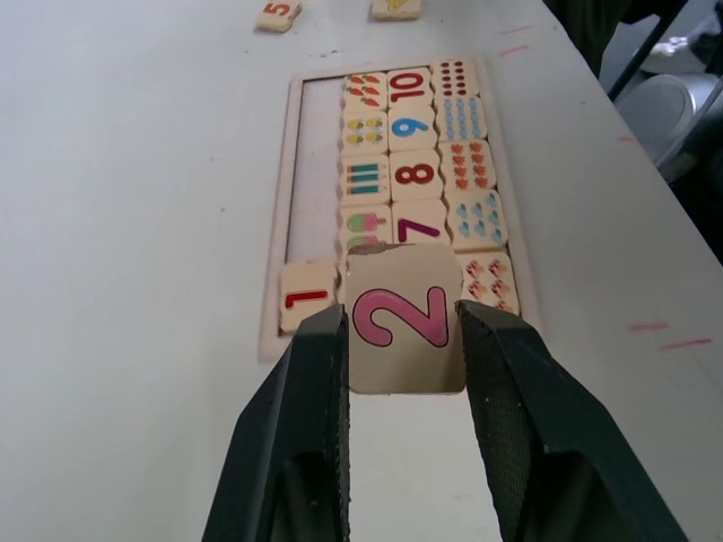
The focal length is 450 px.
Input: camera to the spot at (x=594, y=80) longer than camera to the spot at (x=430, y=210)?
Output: Yes
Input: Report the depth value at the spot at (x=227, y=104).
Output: Looks like 30 cm.
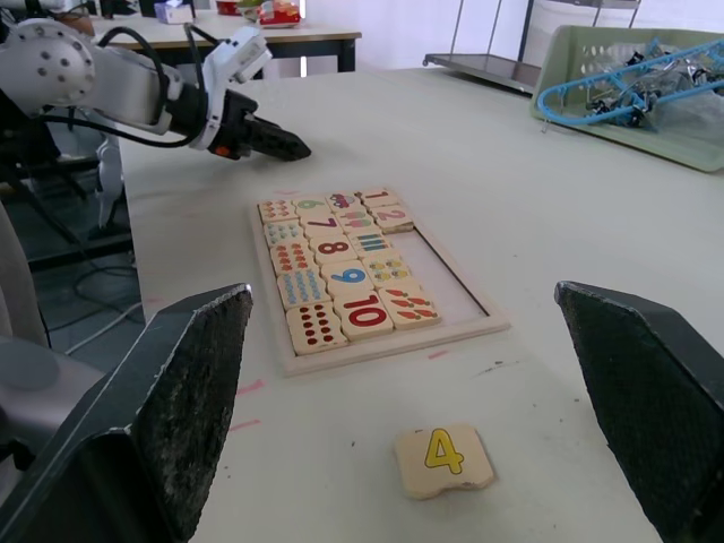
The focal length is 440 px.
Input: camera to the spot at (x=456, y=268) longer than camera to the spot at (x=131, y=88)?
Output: No
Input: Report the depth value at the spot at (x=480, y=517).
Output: Looks like 16 cm.
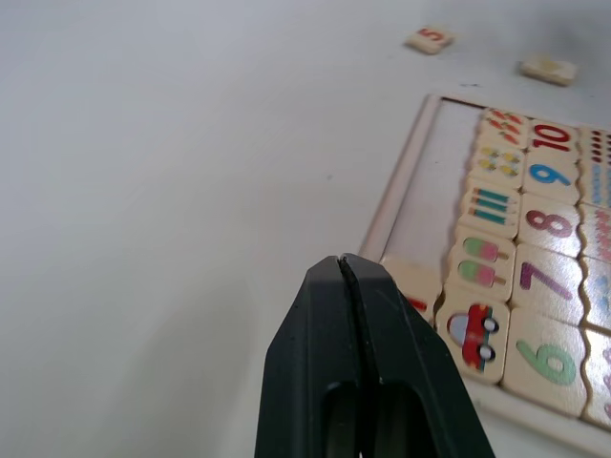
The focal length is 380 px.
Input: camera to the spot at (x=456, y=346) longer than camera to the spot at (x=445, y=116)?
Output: No
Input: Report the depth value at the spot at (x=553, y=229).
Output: Looks like 18 cm.
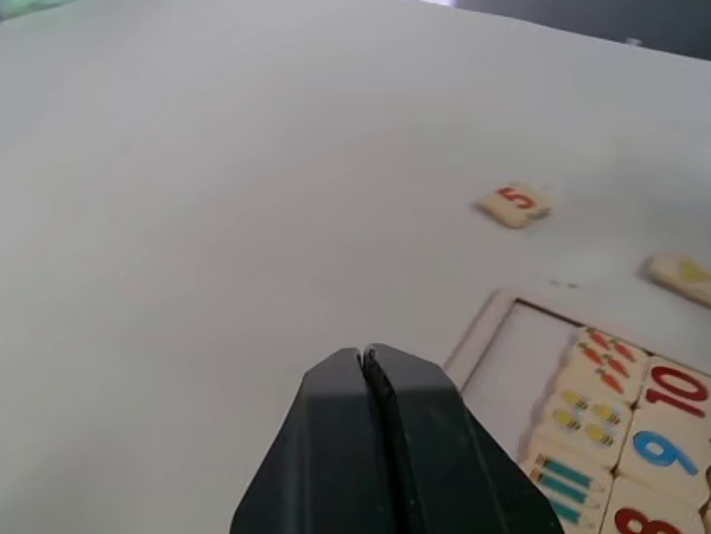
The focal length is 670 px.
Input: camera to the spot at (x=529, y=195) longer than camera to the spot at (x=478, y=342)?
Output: Yes
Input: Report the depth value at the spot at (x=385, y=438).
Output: Looks like 7 cm.
